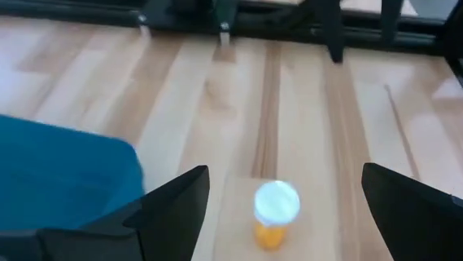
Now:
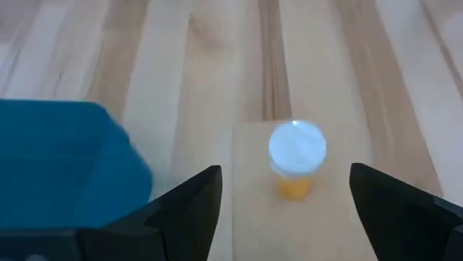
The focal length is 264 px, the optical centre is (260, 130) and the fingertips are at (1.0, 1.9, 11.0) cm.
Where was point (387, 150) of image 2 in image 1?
[352, 217]
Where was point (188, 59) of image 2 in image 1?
[197, 114]
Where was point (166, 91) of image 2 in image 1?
[174, 139]
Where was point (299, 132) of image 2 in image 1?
[280, 190]
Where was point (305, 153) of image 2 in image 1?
[283, 207]
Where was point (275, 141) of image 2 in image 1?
[260, 194]
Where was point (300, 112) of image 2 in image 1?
[284, 175]
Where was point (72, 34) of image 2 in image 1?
[103, 78]
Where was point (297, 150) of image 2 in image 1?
[277, 203]
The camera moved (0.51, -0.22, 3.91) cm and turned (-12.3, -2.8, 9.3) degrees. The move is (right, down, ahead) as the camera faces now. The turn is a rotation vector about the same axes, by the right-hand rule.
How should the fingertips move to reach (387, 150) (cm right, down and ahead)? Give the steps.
Same point in image 1: (352, 217)
Lens distortion: small
Without the rotation = (352, 217) rotated by (12.3, 2.8, -9.3) degrees = (371, 142)
Parallax in x = 371 - 387 = -16 px
Pixels from centre = 371 - 260 = 111 px
Depth = (focal length * move right - pixels from centre * move ahead) / parallax = (264 * 0.51 - 111 * 3.91) / (-16) = (134.64 - 434.01) / (-16) = -299.37 / (-16) = 18.7 cm
Right of the camera = (x - centre x) * depth / focal length = (387 - 260) * 18.7 / 264 = 9.0 cm
Down from the camera = (y - centre y) * depth / focal length = (150 - 130) * 18.7 / 264 = 1.4 cm
Offset = (right, down, depth) - fingertips = (9.0, 1.4, 18.7) - (1.0, 1.9, 11.0) = (8.0, -0.5, 7.7) cm
Between the fingers? no
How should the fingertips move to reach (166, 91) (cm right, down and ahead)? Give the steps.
Same point in image 1: (174, 139)
Lens distortion: small
Without the rotation = (174, 139) rotated by (12.3, 2.8, -9.3) degrees = (185, 95)
Parallax in x = 185 - 166 = 19 px
Pixels from centre = 185 - 260 = -75 px
Depth = (focal length * move right - pixels from centre * move ahead) / parallax = (264 * 0.51 - (-75) * 3.91) / 19 = (134.64 - (-293.25)) / 19 = 427.89 / 19 = 22.5 cm
Right of the camera = (x - centre x) * depth / focal length = (166 - 260) * 22.5 / 264 = -8.0 cm
Down from the camera = (y - centre y) * depth / focal length = (91 - 130) * 22.5 / 264 = -3.3 cm
Offset = (right, down, depth) - fingertips = (-8.0, -3.3, 22.5) - (1.0, 1.9, 11.0) = (-9.0, -5.2, 11.5) cm
Between the fingers? no
